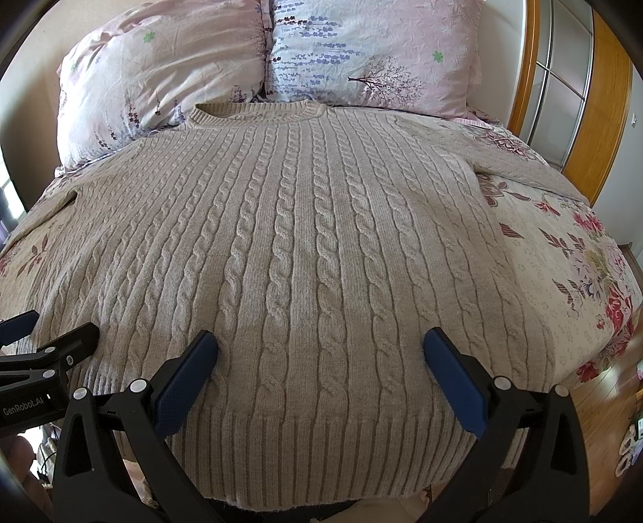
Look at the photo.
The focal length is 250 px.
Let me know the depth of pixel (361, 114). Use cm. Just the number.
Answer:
33.0
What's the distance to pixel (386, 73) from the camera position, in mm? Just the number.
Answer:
333
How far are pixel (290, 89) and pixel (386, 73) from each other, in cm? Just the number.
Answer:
17.2
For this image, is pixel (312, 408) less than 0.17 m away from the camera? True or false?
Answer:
true
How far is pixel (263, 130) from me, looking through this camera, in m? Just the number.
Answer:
0.287
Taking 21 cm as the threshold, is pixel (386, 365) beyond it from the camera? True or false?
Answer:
false
